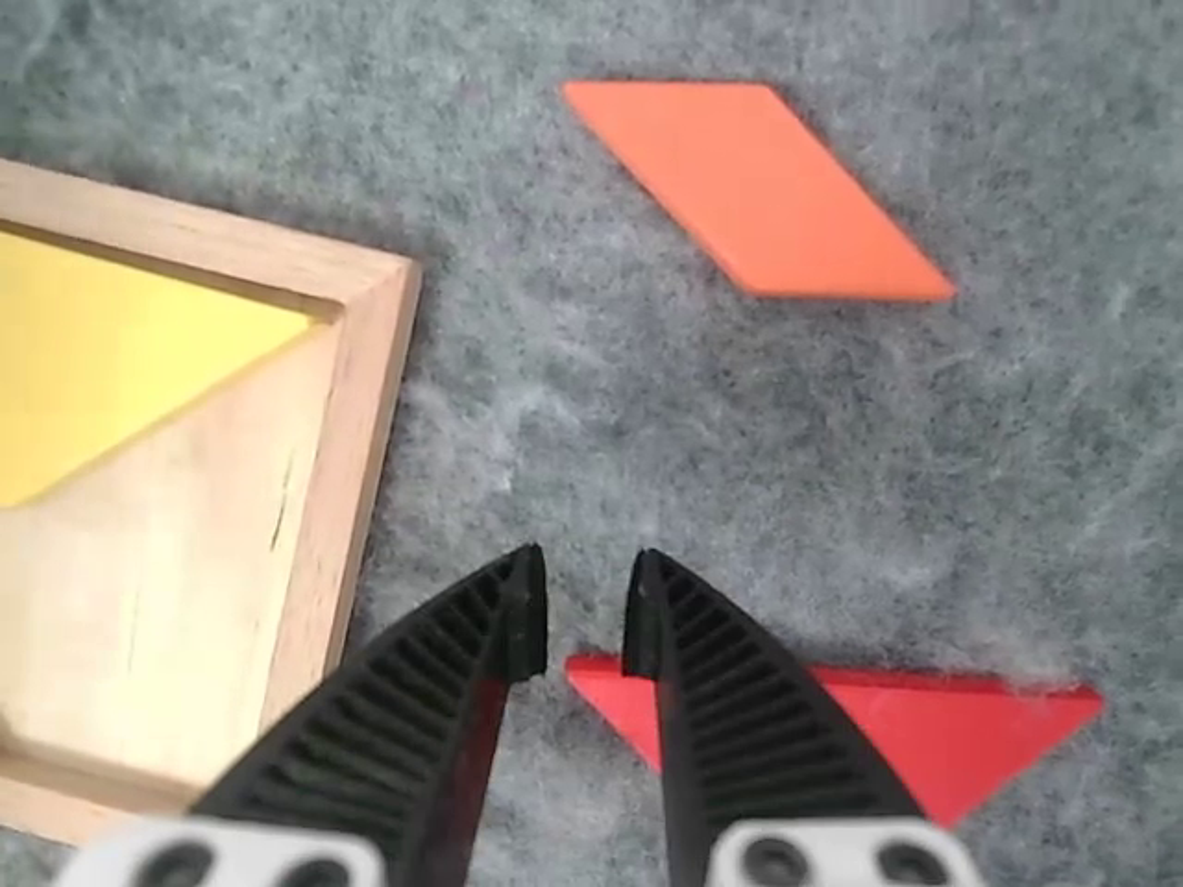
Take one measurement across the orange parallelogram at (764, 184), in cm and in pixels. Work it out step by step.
True size ≈ 2.6 cm
Edges: (699, 245), (816, 136)
Size in pixels = √((816 − 699)² + (245 − 136)²) = 160 px
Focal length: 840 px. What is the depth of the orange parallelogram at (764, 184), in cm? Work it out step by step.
Depth = focal length × true size / size in pixels = 840 × 2.6 / 160 = 13.7 cm
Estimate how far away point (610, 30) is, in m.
0.150
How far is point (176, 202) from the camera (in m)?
0.147
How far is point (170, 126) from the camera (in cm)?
15.6
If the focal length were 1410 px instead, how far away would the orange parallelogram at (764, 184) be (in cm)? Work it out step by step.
Depth = focal length × true size / size in pixels = 1410 × 2.6 / 160 = 22.9 cm
